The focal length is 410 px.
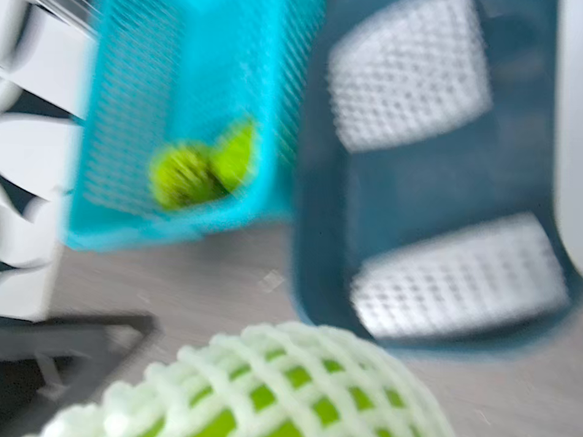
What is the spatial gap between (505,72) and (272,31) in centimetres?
15.9

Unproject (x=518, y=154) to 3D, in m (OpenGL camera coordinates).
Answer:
(0.144, 0.036, -0.274)

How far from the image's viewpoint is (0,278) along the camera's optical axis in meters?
0.60

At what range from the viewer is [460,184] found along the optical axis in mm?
292

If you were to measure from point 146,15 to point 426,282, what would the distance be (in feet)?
1.42

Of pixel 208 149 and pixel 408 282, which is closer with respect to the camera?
pixel 408 282

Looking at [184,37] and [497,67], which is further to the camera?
[184,37]

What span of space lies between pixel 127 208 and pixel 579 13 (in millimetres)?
395

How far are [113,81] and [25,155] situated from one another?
0.948ft

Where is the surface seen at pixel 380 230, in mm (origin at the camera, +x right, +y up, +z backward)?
(66, -10, -312)

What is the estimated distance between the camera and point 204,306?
422mm

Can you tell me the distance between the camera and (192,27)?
53.0 cm

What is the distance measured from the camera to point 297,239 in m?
0.27

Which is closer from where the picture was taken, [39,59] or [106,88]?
[106,88]

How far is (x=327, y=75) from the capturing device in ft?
1.01

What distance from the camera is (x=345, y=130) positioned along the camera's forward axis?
315 mm

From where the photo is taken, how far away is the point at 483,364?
255mm

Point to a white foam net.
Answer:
(320, 364)
